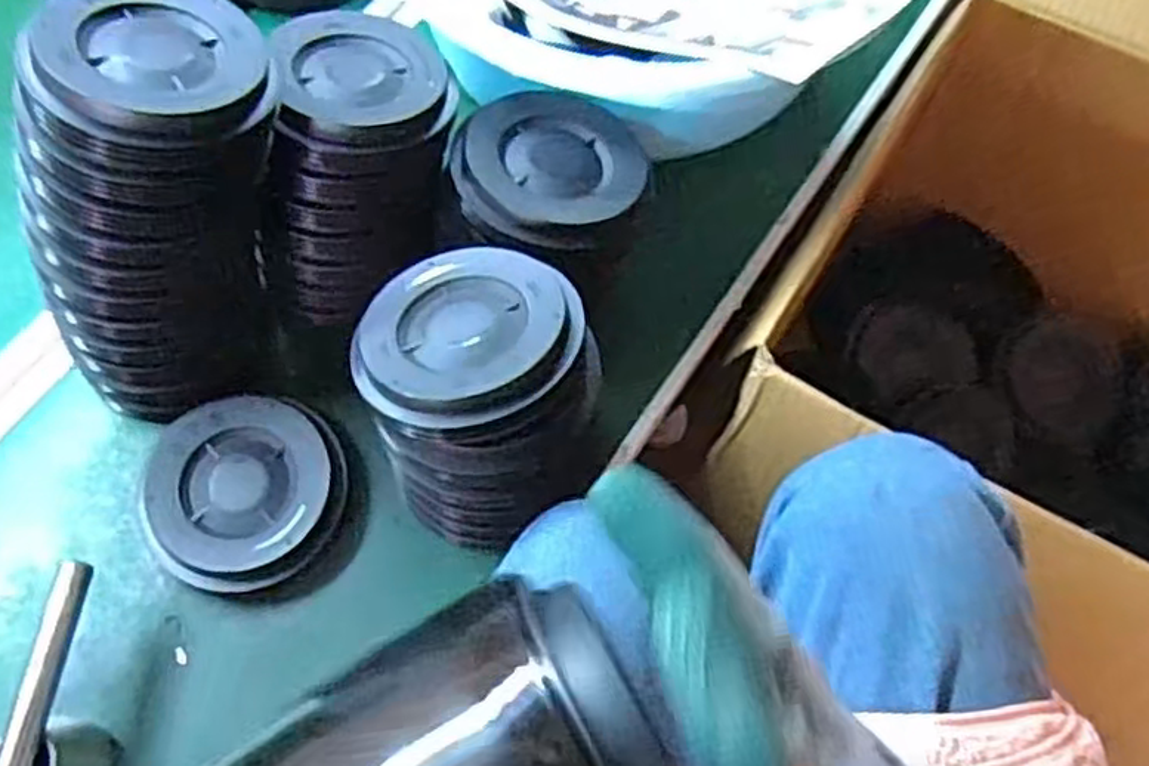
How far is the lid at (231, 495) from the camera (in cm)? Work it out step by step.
Endpoints: (141, 495), (348, 495)
True size ≈ 12.4 cm
Apparent size = 348 - 141 = 207 px
Focal length ≈ 950 px
Depth = focal length · true size / apparent size = 950 · 12.4 / 207 = 56.9 cm
